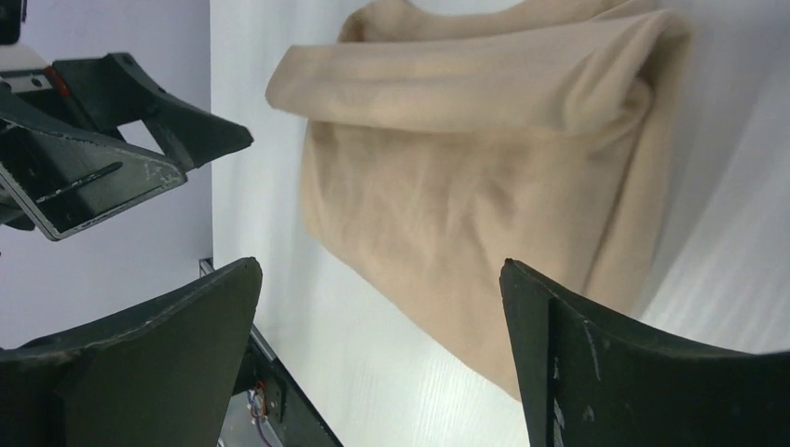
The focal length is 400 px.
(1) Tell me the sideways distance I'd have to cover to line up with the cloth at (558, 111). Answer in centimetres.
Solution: Right: 6.6cm
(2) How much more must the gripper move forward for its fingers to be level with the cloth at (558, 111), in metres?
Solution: 0.040m
